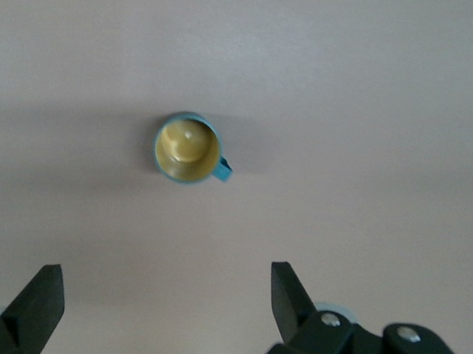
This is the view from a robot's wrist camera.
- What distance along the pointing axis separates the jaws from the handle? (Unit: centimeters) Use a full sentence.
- Moving straight along its axis, the tool tip reaches the level of the handle after 33.6 centimetres.
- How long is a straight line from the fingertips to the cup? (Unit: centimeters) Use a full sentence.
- Measured at the fingertips, my distance to the cup is 35.1 centimetres.
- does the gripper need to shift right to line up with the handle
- Yes
